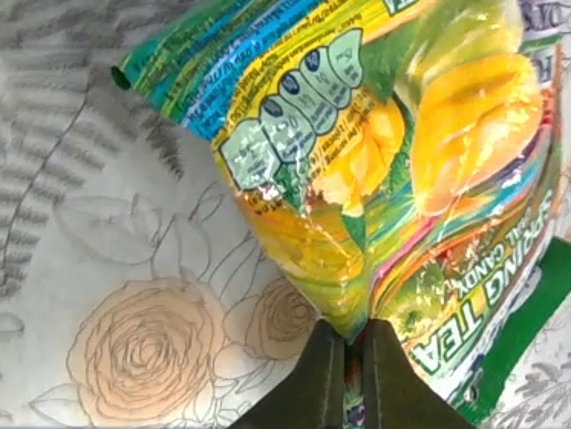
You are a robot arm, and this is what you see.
[request] How far is the point at <452, 120> from me, looking through this camera?
a. 23.5 cm b. 14.6 cm
[reply] b
[request] Estimate the distance between the camera and the point at <55, 347>.
a. 15.3 cm b. 8.1 cm
[reply] a
[request] Estimate the true distance between the point at <19, 89> and the point at <48, 354>.
a. 2.7 cm b. 26.0 cm c. 12.3 cm d. 5.8 cm
[reply] d
[request] depth of the point at <366, 402>
a. 9.2 cm b. 5.8 cm c. 3.7 cm
[reply] a
[request] The point at <366, 402> and the point at <55, 347>: distance?
a. 16.2 cm b. 8.8 cm
[reply] b
[request] How far off is the point at <406, 285> from whoever took this picture?
a. 15.1 cm b. 32.5 cm
[reply] a
[request] distance camera the point at <48, 354>
a. 30.3 cm b. 60.0 cm c. 15.3 cm d. 119.0 cm
[reply] c
[request] Depth estimate for the point at <19, 89>, please.
a. 8.6 cm b. 13.7 cm
[reply] b
